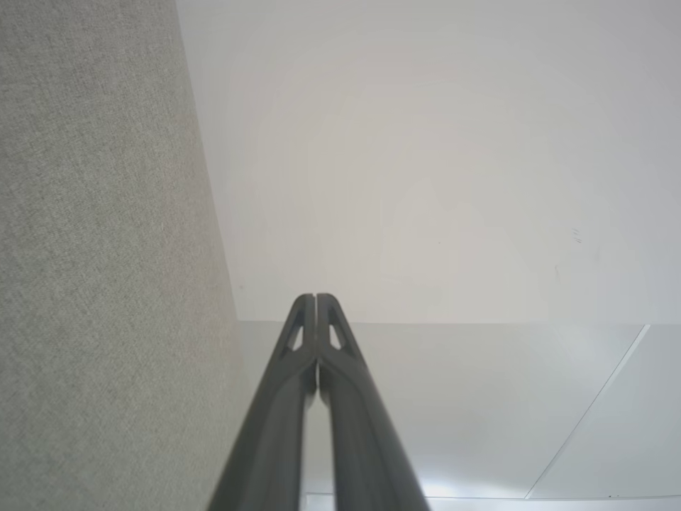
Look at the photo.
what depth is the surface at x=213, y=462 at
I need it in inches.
Around 15.6 in
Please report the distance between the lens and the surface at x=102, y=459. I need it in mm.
Around 195 mm
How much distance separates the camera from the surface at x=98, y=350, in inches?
Around 7.3 in
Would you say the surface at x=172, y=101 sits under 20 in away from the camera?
Yes
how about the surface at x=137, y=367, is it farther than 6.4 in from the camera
Yes
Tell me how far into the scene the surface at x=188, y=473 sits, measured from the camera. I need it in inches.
Around 12.8 in
